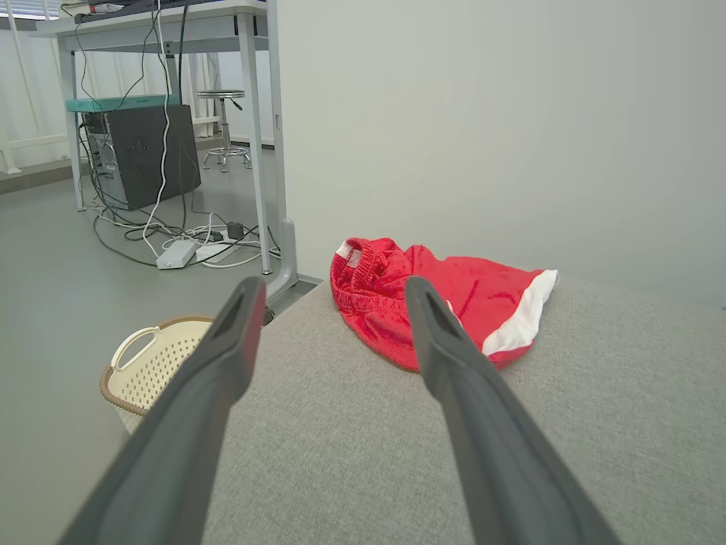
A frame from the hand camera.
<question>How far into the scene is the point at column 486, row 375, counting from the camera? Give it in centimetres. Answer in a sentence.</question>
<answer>In this image, the depth of the point at column 486, row 375 is roughly 7 cm.</answer>
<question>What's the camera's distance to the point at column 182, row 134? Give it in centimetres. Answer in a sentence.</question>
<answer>Relative to the camera, the point at column 182, row 134 sits at a depth of 225 cm.</answer>
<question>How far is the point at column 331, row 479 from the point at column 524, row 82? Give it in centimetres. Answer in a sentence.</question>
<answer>The real-world distance between the point at column 331, row 479 and the point at column 524, row 82 is approximately 78 cm.</answer>
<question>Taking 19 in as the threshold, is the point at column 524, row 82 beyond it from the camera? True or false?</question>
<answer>true</answer>
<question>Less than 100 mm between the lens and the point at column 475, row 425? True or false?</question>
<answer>true</answer>
